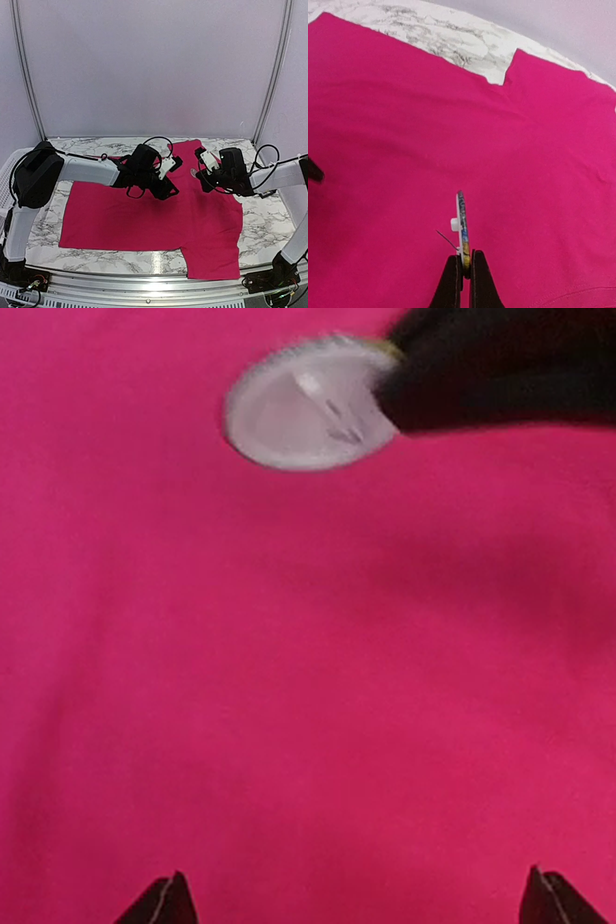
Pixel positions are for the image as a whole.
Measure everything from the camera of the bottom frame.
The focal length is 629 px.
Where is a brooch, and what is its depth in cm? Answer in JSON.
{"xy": [303, 403], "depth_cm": 12.1}
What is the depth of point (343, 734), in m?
0.167
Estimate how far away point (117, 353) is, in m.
0.232
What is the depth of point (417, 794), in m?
0.160
